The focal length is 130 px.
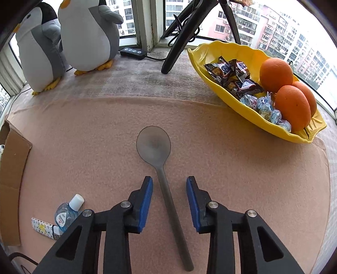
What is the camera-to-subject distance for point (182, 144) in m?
0.146

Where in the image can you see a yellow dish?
(248, 113)

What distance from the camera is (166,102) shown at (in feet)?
0.557

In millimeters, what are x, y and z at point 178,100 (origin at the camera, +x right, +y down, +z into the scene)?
(13, -63, 171)

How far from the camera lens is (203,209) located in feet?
0.246

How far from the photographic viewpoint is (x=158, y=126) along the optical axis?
6.11 inches

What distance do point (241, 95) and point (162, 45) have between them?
21.5 cm

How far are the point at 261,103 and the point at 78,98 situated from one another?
0.988 feet

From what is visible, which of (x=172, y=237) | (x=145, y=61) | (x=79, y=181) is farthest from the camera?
(x=145, y=61)

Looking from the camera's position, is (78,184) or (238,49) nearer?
(78,184)

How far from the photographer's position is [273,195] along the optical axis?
0.118 m

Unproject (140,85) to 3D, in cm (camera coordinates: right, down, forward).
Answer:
(-4.5, -9.6, 18.7)

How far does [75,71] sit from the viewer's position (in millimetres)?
212

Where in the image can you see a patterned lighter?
(45, 228)

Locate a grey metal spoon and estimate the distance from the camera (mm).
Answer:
(159, 160), 136 mm

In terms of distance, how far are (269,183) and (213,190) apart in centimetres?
8.0

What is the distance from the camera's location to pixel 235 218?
0.066 m

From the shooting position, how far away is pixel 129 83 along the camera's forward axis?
18.9cm

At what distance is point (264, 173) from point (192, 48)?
289 mm

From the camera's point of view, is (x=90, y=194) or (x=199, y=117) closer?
(x=90, y=194)

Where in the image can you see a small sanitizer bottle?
(67, 213)
